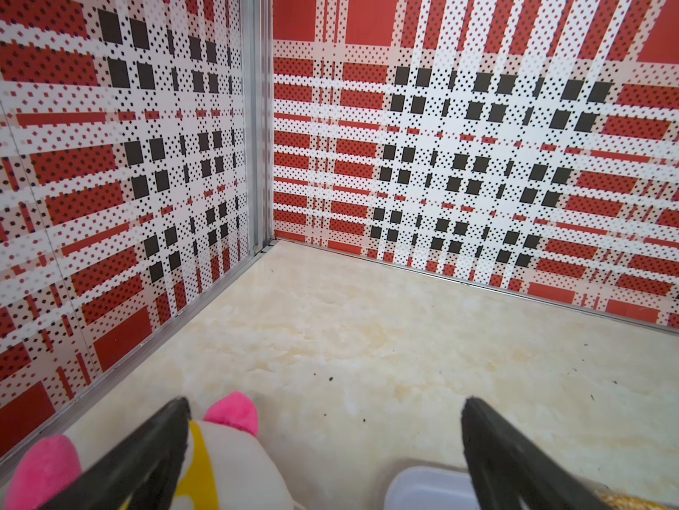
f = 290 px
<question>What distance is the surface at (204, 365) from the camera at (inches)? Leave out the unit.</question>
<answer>10.8</answer>
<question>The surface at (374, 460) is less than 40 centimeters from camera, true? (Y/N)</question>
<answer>Y</answer>
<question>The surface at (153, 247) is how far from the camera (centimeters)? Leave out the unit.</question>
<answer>33.7</answer>
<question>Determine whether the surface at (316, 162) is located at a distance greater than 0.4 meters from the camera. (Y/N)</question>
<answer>Y</answer>
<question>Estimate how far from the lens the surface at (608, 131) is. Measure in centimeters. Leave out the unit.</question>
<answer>39.7</answer>
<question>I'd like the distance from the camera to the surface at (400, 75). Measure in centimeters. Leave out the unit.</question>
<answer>42.0</answer>
